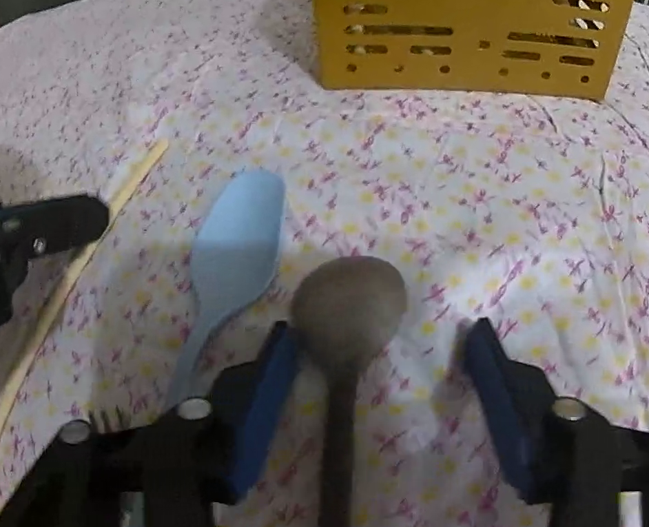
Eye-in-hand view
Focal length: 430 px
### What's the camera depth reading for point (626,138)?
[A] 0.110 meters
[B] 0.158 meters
[B]

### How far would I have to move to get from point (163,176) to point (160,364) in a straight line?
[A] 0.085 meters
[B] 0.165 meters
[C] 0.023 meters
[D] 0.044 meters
[A]

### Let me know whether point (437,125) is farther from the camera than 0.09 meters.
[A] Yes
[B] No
[A]

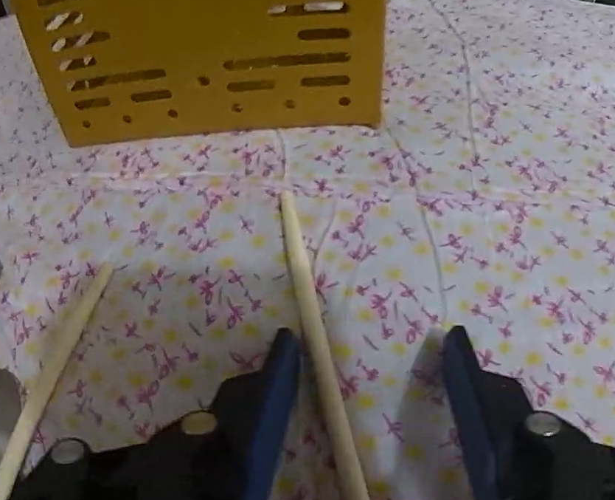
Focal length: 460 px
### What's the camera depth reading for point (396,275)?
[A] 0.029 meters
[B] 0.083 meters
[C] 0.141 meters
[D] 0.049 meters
[C]

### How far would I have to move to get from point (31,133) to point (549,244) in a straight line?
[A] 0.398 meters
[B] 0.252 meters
[B]

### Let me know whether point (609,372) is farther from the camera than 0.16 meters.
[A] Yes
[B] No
[B]

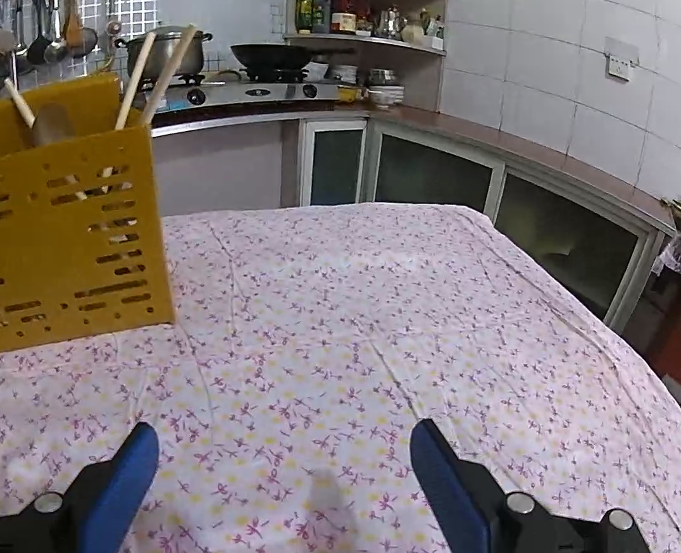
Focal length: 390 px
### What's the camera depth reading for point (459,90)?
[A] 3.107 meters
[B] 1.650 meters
[B]

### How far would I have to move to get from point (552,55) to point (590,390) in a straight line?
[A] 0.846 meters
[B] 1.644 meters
[B]

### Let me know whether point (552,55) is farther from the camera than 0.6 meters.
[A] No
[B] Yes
[B]

